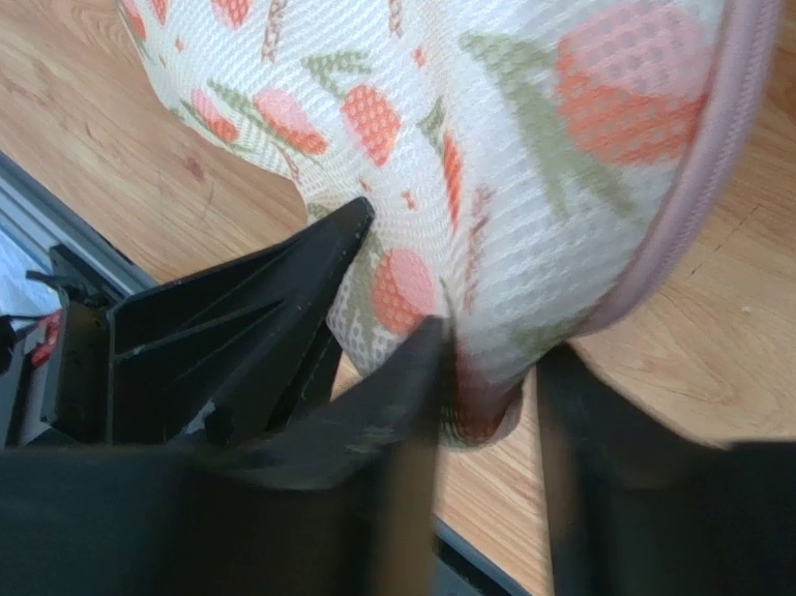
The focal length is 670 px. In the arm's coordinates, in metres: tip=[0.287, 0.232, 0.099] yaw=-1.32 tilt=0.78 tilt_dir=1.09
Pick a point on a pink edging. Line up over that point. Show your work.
Pink edging: at (754, 7)
Where the gripper would land: (652, 218)
Gap right in the picture: about 0.051 m
Gap up in the picture: about 0.069 m
Picture right, in the arm's axes = (cos(yaw), sin(yaw)) = (cos(-1.32), sin(-1.32)) = (0.248, -0.969)
Picture up, in the arm's axes = (-sin(yaw), cos(yaw)) = (0.969, 0.248)
Move = gap right * picture right + gap up * picture up = 0.051 * (0.248, -0.969) + 0.069 * (0.969, 0.248) = (0.080, -0.032) m
New position = tip + move = (0.287, 0.232) + (0.080, -0.032) = (0.367, 0.200) m
Length of the move = sqrt(0.080^2 + (-0.032)^2) = 0.086 m
Lined up to begin with (within 0.02 m)? 0.086 >= 0.02, so no
